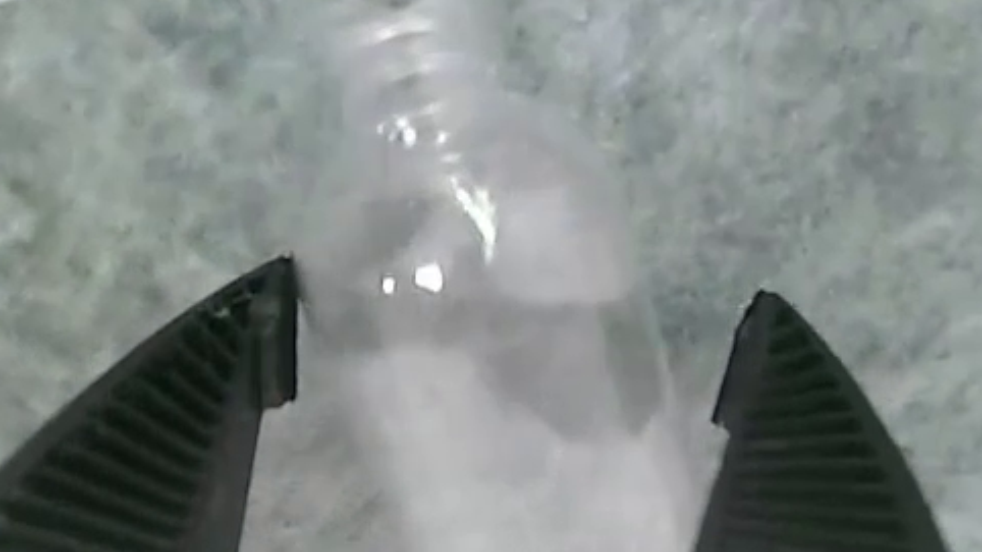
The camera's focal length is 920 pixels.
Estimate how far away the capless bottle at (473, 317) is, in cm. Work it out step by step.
True size ≈ 5.1 cm
Edges: (322, 359), (636, 273)
Apparent size = √((636 − 322)² + (359 − 273)²) = 326 px
Distance from the camera = focal length × true size ÷ apparent size = 920 × 5.1 ÷ 326 = 14.4 cm
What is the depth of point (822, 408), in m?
0.10
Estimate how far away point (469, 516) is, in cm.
15.6
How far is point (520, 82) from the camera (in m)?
0.13
